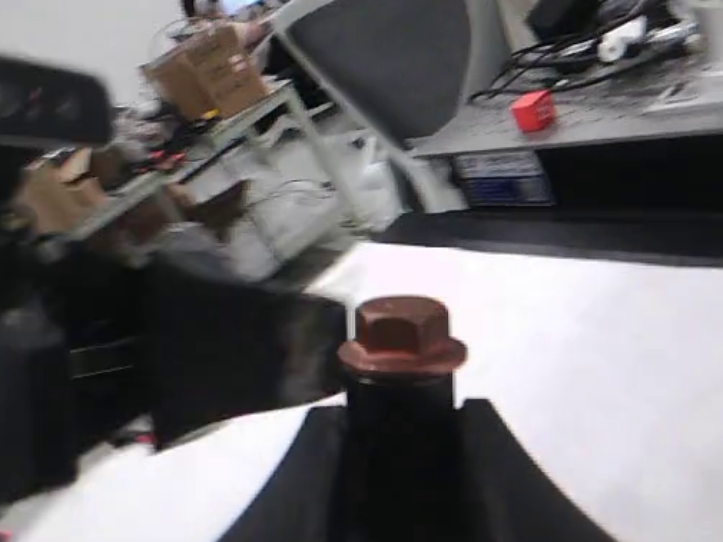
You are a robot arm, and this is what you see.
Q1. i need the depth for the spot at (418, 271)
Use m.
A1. About 0.715 metres

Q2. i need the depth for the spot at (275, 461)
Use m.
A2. About 0.562 metres

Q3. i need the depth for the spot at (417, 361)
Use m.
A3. About 0.105 metres

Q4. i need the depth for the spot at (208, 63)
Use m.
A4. About 2.121 metres

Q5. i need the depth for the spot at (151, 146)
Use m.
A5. About 2.174 metres

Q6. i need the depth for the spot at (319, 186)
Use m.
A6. About 2.565 metres

